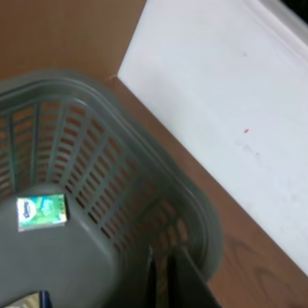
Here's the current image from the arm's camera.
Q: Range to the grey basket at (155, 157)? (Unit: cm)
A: ~34.8 centimetres
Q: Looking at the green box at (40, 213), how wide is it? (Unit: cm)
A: ~7.7 centimetres
